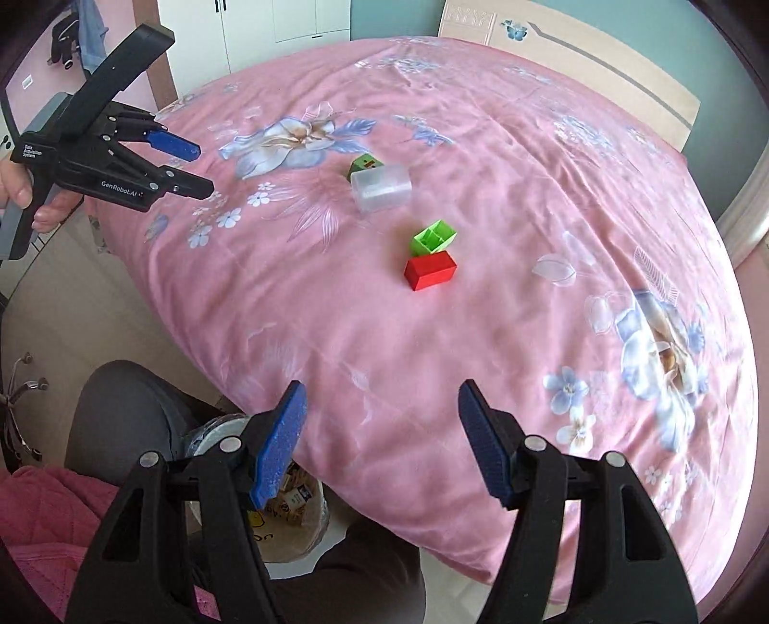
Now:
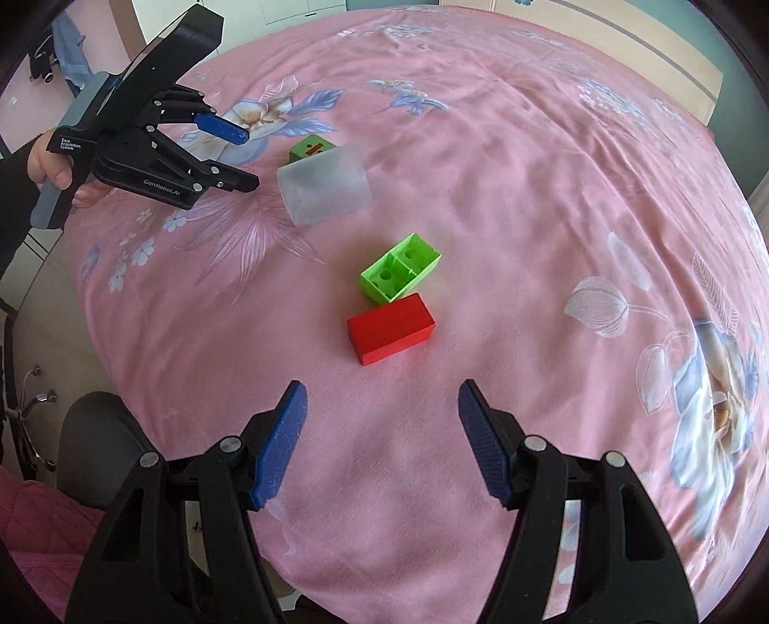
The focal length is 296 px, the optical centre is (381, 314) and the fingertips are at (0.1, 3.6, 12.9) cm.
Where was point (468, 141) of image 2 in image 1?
[468, 168]
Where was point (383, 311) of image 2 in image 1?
[427, 258]
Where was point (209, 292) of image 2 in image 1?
[300, 246]
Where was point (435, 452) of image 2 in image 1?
[461, 338]
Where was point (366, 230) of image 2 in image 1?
[407, 218]
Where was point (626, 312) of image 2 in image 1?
[575, 275]
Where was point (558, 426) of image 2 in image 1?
[533, 331]
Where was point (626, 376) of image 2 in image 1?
[577, 310]
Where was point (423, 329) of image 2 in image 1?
[451, 267]
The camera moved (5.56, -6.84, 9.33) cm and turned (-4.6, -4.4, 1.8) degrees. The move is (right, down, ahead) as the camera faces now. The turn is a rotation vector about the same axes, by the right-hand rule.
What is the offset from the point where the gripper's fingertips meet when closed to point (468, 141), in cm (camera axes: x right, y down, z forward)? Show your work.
In image 1: (468, 168)
Lens distortion: large, but it has little effect on this depth
Corrected for the turn = (468, 168) rotated by (4.6, 4.4, -1.8) degrees = (493, 129)
Shift in x = 493 - 468 = 25 px
Pixels from centre = 493 - 381 = 112 px
Depth = (focal length · move right - pixels from centre · move ahead) / shift = (296 · 5.56 - 112 · 9.33) / 25 = (1645.76 - 1044.96) / 25 = 600.8 / 25 = 24.0 cm
Right of the camera ≈ 8.5 cm
Down from the camera ≈ -16.6 cm
Offset = (right, down, depth) - fingertips = (8.5, -16.6, 24.0) - (0.1, 3.6, 12.9) = (8.4, -20.2, 11.1) cm
If I closed now, would that point be between the fingertips? no
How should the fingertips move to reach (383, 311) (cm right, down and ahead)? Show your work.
In image 1: (427, 258)
Lens distortion: small
Corrected for the turn = (427, 258) rotated by (4.6, 4.4, -1.8) degrees = (449, 230)
Shift in y = 230 - 311 = -81 px
Pixels from centre = 230 - 314 = -84 px
Depth = (focal length · move down - pixels from centre · move ahead) / shift = (296 · (-6.84) - (-84) · 9.33) / (-81) = (-2024.64 - (-783.72)) / (-81) = -1240.92 / (-81) = 15.3 cm
Right of the camera = (x - centre x) · depth / focal length = (383 - 381) · 15.3 / 296 = 0.1 cm
Down from the camera = (y - centre y) · depth / focal length = (311 - 314) · 15.3 / 296 = -0.2 cm
Offset = (right, down, depth) - fingertips = (0.1, -0.2, 15.3) - (0.1, 3.6, 12.9) = (0.0, -3.8, 2.4) cm
If I closed now, would that point be between the fingertips? no
